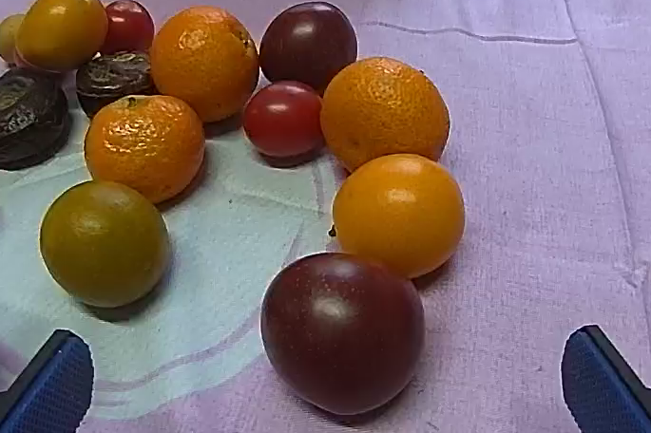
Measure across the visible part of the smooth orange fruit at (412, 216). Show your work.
Real size: about 3.8 cm
Edge pixels: (342, 184), (461, 239)
Size in the image = sqrt((461 - 342)^2 + (239 - 184)^2) = 131 px
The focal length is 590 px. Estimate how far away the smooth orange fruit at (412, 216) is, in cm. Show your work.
Depth = focal length * real size / size in the image = 590 * 3.8 / 131 = 17.1 cm
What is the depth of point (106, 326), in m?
0.166
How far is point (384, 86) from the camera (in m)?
0.186
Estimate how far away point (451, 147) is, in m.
0.221
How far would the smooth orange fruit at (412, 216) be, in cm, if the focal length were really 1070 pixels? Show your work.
Depth = focal length * real size / size in the image = 1070 * 3.8 / 131 = 31.0 cm
